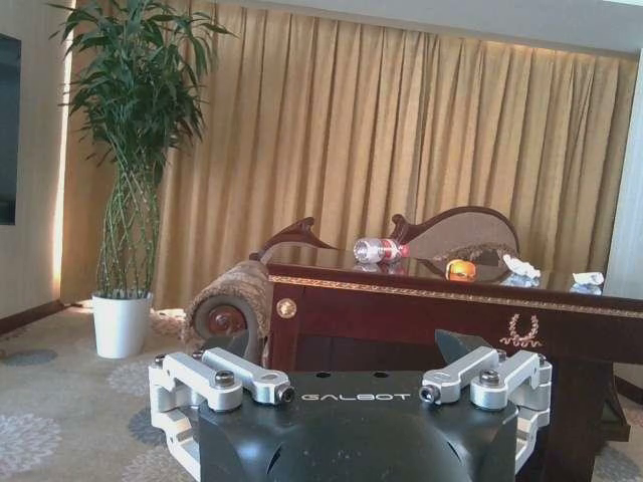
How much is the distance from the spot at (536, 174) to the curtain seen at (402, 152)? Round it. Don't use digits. one hundred eight centimetres
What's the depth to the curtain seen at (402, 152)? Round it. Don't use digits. two hundred ninety-two centimetres
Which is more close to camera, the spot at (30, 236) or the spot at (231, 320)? the spot at (231, 320)
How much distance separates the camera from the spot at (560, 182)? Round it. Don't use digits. three hundred one centimetres
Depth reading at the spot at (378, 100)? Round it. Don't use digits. two hundred ninety-three centimetres
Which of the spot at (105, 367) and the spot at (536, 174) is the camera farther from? the spot at (536, 174)
